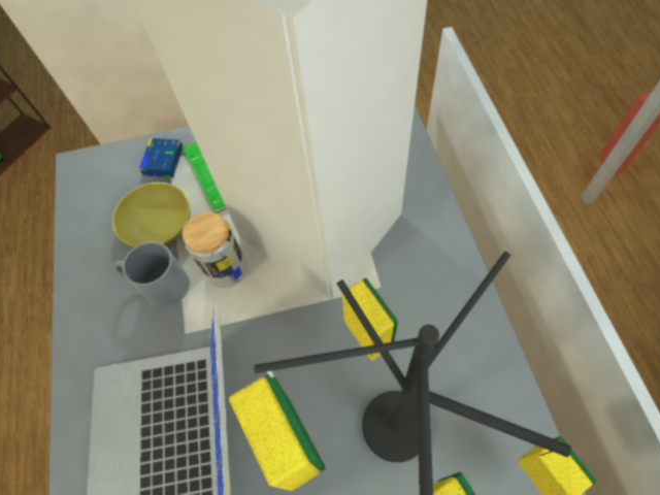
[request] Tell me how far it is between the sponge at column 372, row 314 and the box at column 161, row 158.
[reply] approx. 67.5 centimetres
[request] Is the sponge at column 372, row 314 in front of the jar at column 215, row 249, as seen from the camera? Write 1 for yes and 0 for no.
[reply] 1
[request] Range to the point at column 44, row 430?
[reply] approx. 175.7 centimetres
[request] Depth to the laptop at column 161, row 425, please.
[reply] approx. 83.2 centimetres
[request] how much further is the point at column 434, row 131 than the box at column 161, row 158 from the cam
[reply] approx. 24.1 centimetres
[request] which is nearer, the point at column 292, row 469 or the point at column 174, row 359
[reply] the point at column 292, row 469
